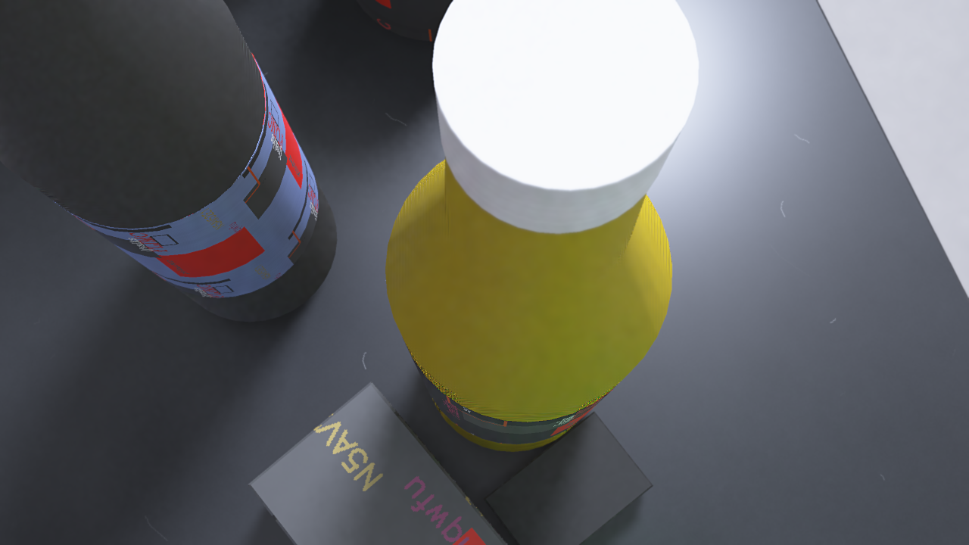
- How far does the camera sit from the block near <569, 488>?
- The z-distance from the camera to the block near <569, 488> is 30.2 cm.
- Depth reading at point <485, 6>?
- The estimated depth of point <485, 6> from the camera is 10.8 cm.
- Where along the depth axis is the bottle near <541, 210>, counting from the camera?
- By my estimate, the bottle near <541, 210> is 11.1 cm from the camera.
